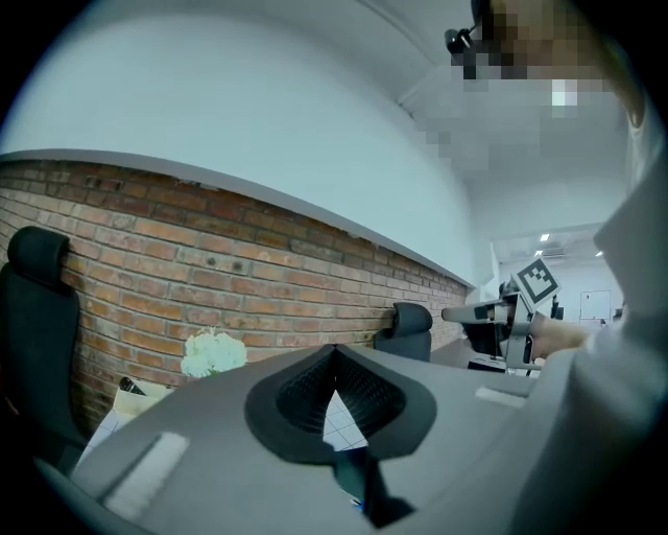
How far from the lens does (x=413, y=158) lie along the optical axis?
87.7cm

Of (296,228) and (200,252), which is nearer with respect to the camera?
(200,252)

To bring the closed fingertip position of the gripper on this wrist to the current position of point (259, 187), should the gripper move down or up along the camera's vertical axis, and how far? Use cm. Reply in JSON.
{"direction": "up", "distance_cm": 27.7}

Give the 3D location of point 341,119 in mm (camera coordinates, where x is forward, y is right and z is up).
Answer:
(557, 43, 661)

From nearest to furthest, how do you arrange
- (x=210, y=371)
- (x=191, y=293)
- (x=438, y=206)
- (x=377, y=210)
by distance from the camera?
(x=210, y=371) → (x=191, y=293) → (x=377, y=210) → (x=438, y=206)

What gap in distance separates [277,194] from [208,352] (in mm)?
432

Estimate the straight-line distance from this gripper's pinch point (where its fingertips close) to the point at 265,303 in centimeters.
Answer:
46.7

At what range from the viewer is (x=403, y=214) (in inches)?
28.59

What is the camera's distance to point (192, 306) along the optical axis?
0.384 meters

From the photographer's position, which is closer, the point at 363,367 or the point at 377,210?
the point at 363,367

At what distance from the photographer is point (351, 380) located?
0.083 m

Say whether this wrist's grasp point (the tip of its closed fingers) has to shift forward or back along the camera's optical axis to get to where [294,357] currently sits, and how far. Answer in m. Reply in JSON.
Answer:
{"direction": "back", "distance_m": 0.025}

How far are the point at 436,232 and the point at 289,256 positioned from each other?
0.960 meters

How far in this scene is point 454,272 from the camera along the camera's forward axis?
109.6cm

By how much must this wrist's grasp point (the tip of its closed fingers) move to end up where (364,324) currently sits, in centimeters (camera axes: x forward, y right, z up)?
(61.8, 14.9, -22.8)

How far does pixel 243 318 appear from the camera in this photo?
465 mm

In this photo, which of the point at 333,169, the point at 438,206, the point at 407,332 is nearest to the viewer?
the point at 333,169

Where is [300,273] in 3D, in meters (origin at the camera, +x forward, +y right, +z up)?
(0.579, -0.120, -0.026)

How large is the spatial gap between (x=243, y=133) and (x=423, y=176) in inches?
42.71

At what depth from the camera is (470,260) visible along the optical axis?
1.438 metres

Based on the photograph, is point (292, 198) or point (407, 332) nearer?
point (292, 198)

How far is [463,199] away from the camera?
5.122 feet

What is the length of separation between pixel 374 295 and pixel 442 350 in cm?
100.1

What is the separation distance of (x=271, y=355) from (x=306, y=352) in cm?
52.1

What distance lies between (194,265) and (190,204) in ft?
0.665

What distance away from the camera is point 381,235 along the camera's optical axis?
63.2cm

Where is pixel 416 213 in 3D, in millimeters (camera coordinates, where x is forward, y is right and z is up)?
(805, 478, 298)
